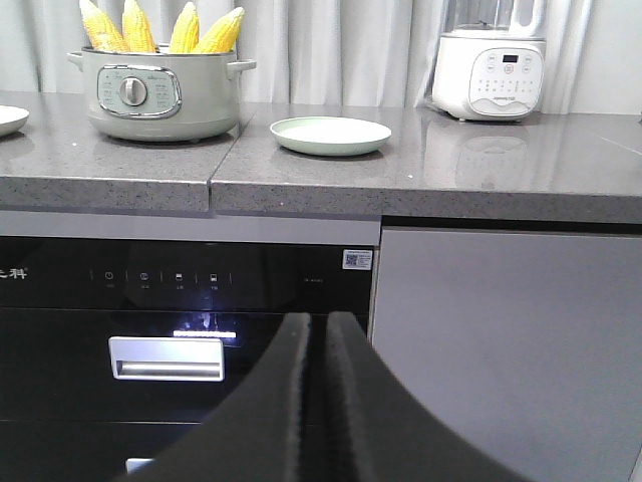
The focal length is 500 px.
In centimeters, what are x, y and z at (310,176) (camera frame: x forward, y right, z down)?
(68.5, -1.4, -6.7)

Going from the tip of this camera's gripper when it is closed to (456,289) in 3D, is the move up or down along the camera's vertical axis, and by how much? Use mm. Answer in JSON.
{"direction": "down", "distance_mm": 64}

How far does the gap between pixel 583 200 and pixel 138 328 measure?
0.63m

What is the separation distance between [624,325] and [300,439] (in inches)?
31.37

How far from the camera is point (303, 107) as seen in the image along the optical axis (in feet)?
3.90

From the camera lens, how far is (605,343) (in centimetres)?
73.7

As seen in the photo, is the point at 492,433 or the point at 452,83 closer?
the point at 492,433

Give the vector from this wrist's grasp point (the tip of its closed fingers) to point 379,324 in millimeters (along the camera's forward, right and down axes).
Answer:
(637, 89, 121)

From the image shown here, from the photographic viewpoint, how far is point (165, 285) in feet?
2.29

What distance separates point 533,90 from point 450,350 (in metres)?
0.60

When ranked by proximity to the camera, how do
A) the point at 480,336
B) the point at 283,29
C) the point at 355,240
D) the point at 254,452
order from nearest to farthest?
the point at 254,452 < the point at 355,240 < the point at 480,336 < the point at 283,29

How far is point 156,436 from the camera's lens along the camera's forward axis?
2.640ft

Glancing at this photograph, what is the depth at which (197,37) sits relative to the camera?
88.6 centimetres

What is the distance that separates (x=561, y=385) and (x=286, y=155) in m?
0.55

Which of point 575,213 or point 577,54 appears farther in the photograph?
point 577,54

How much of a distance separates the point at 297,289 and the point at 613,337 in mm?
462

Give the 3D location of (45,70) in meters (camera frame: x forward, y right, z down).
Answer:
(1.200, -0.652, -0.367)

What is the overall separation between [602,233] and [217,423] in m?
0.71

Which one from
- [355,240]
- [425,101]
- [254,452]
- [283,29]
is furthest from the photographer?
[425,101]

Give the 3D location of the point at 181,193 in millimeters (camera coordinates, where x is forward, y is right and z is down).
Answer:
(627, -174, -40)

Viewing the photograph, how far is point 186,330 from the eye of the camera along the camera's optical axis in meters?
0.73

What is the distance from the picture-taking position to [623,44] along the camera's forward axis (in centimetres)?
121.3

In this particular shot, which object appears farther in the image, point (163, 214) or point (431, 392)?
point (431, 392)

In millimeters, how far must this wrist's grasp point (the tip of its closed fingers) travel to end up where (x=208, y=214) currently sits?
541

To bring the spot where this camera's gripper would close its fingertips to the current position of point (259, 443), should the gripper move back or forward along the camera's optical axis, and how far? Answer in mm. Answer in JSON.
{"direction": "back", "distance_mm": 53}

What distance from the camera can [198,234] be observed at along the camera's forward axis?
0.66 meters

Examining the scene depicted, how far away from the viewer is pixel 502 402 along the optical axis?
2.668ft
